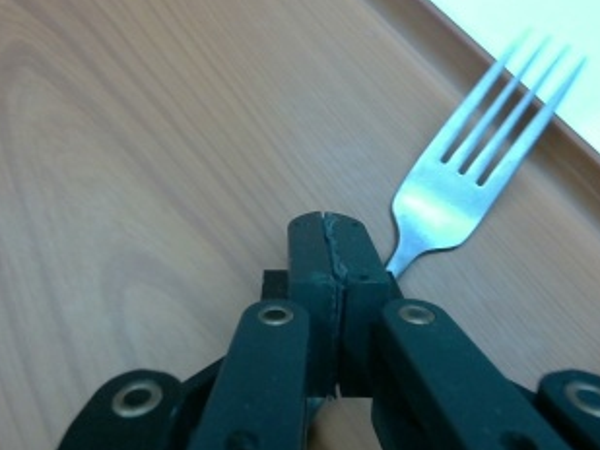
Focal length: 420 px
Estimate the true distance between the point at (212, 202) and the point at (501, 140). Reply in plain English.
About 8.8 centimeters.
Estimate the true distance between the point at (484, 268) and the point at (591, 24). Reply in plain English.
About 10.8 centimeters.
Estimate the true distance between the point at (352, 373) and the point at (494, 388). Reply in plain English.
About 2.9 centimeters.
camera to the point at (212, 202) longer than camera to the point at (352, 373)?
Yep
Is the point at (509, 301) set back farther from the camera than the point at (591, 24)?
Nope
